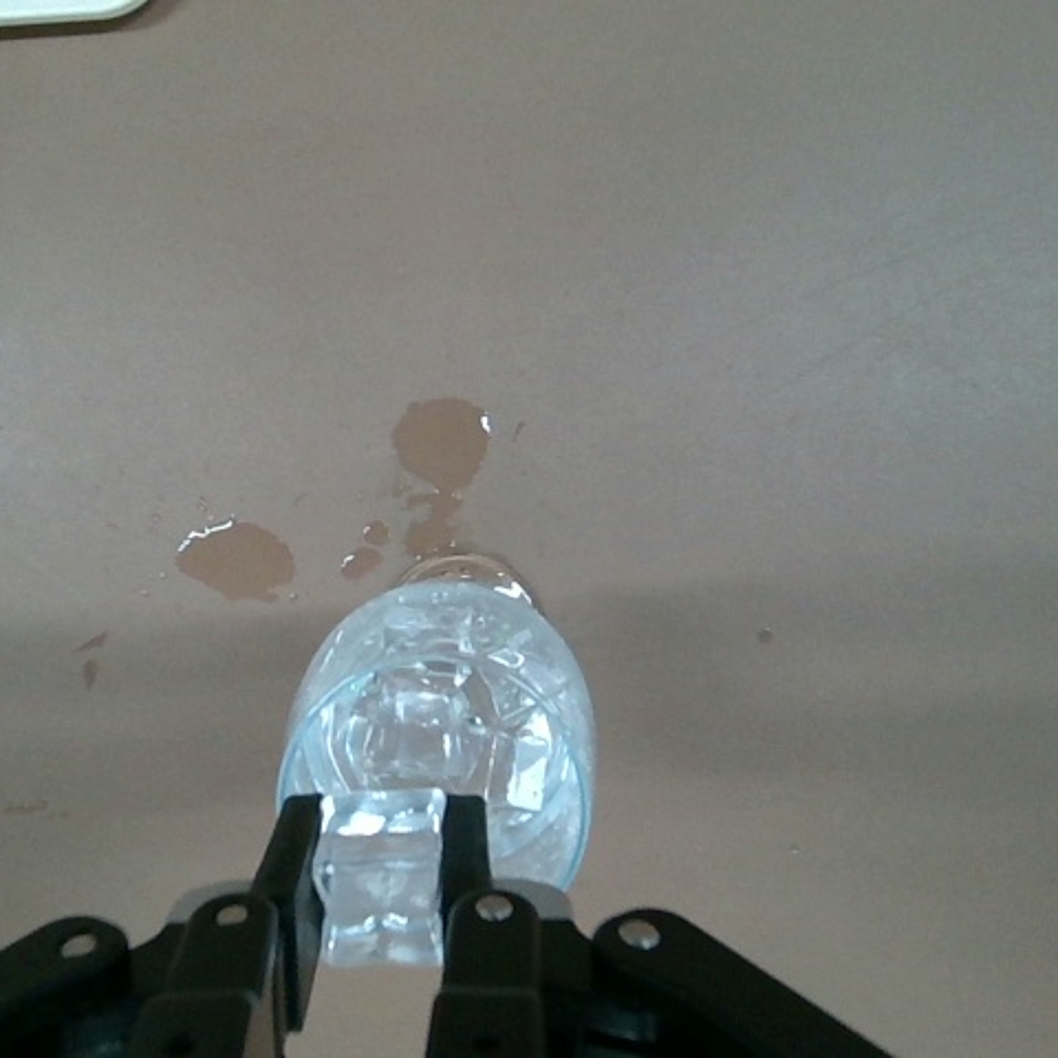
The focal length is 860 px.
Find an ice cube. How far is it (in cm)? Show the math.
Pixel: (384, 900)
Endpoints: (380, 792), (380, 962)
Size in pixels = 962 − 792 = 170 px
Real size ≈ 2.7 cm
Distance from the camera = focal length × real size ÷ size in pixels = 860 × 2.7 ÷ 170 = 13.7 cm
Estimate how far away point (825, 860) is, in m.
0.364
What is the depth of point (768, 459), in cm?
35.6
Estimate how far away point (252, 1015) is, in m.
0.091
